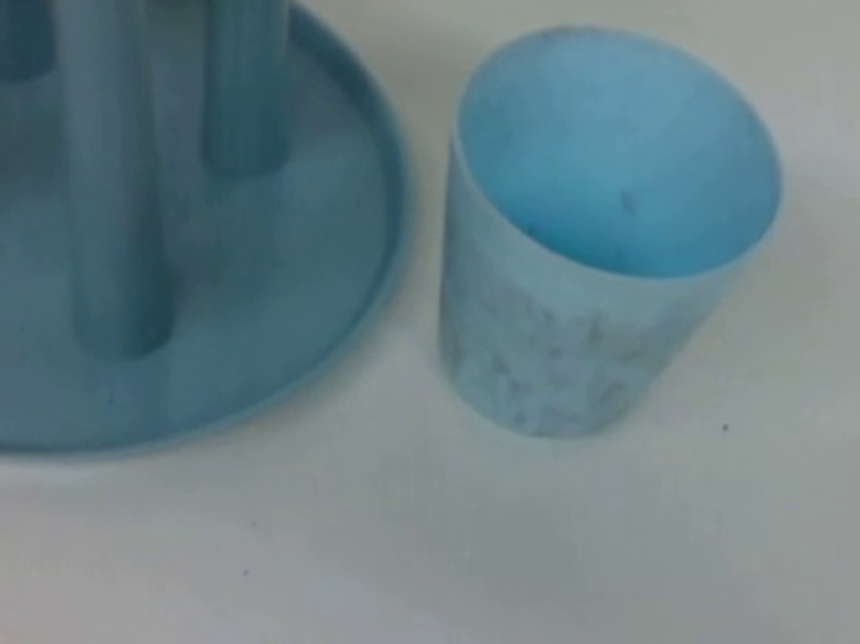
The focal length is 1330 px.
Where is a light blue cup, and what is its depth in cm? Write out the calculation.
Pixel: (614, 173)
Opposite edges: (599, 428), (624, 34)
Size in pixels = √((624 − 599)² + (428 − 34)²) = 395 px
Actual size ≈ 10.0 cm
Depth = focal length × actual size ÷ size in pixels = 1330 × 10.0 ÷ 395 = 33.7 cm
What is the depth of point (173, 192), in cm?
37.8
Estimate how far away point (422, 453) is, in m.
0.35
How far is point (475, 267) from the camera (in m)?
0.31
